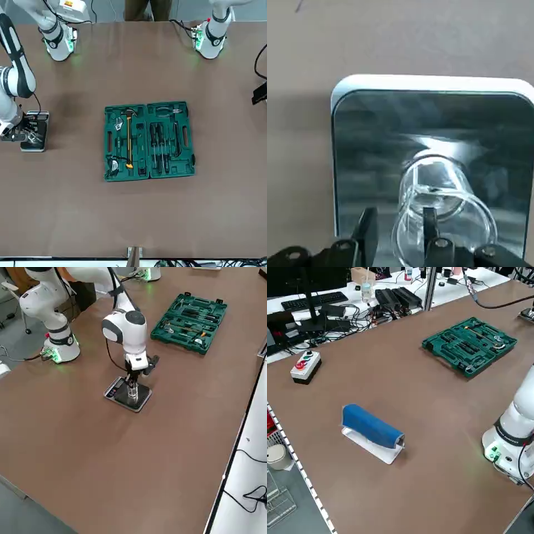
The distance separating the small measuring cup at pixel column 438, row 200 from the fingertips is one inch.
